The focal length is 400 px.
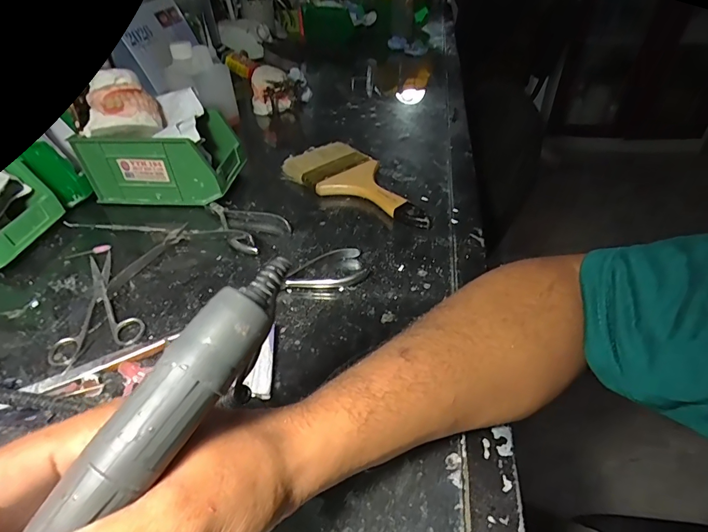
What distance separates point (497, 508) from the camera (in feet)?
0.782

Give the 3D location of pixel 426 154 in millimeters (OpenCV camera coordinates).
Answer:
(107, -164, 597)

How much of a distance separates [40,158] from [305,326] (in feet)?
1.280

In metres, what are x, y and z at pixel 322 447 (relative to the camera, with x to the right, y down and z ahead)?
(-0.015, 0.085, 0.190)

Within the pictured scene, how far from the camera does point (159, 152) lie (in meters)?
0.470

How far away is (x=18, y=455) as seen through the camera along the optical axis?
14.0 centimetres

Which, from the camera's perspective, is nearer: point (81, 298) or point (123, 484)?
point (123, 484)

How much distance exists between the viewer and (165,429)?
0.140 meters

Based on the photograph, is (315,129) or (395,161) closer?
(395,161)

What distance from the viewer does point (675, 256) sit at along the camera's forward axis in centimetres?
23.9

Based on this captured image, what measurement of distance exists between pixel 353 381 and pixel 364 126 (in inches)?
22.41

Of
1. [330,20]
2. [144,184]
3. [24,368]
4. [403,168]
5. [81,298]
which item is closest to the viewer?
[24,368]

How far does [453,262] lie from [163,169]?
355 millimetres

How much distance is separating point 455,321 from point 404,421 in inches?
2.81

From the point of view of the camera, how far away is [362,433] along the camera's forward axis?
0.200 m

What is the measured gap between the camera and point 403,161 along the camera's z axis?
1.906 feet

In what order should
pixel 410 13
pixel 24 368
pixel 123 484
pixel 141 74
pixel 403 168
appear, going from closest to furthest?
pixel 123 484, pixel 24 368, pixel 403 168, pixel 141 74, pixel 410 13

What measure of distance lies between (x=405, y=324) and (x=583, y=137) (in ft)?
7.428

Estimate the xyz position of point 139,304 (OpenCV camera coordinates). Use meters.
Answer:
(-0.200, 0.036, 0.378)

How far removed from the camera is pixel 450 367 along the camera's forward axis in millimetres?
231

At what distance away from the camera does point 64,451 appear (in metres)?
0.147

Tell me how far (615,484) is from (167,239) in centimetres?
112.1

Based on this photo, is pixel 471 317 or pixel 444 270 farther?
pixel 444 270
